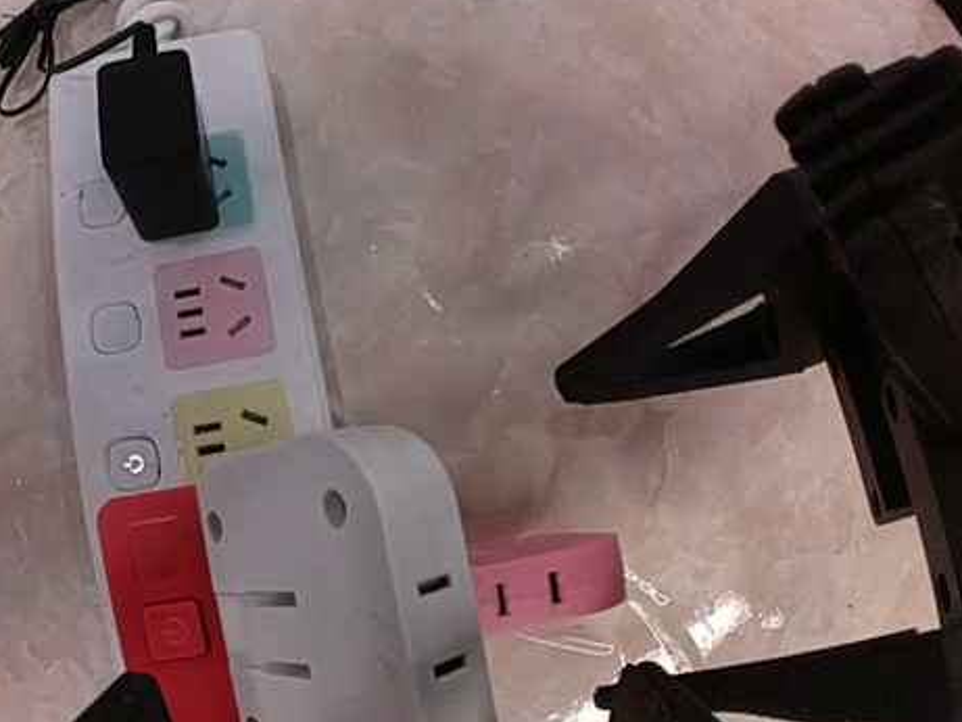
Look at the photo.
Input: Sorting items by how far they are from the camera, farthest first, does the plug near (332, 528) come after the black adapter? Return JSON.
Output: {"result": "yes"}
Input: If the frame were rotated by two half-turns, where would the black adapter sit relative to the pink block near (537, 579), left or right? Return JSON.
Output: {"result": "left"}
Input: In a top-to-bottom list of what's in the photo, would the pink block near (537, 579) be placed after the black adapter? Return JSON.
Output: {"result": "yes"}
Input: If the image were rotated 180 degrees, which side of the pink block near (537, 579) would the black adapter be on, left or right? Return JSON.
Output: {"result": "right"}
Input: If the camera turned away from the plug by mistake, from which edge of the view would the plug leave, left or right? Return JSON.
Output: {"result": "left"}
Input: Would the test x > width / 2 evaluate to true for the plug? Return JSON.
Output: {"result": "no"}
